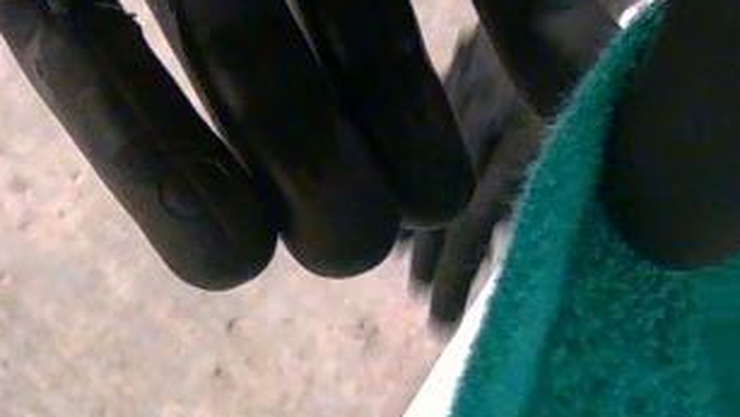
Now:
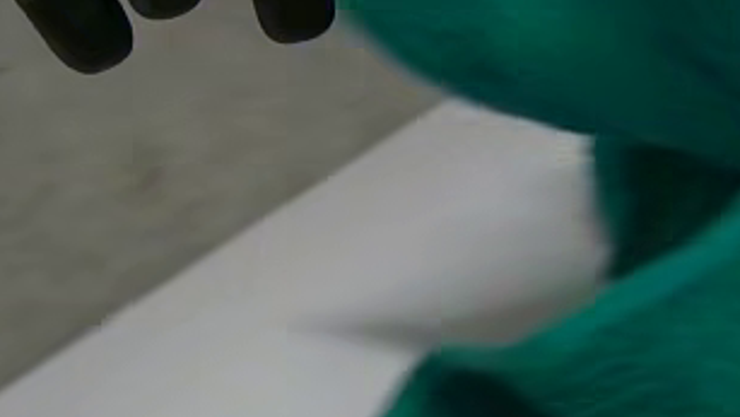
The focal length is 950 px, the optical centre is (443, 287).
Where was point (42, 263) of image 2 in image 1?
out of view
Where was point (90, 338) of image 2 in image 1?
out of view
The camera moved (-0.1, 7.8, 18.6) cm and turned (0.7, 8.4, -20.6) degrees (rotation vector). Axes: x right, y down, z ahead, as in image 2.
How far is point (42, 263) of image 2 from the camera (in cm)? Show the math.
Same point in image 1: out of view, so can't triangulate
Estimated depth ~ 56.6 cm
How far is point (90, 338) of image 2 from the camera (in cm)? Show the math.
Same point in image 1: out of view, so can't triangulate
Estimated depth ~ 57.1 cm
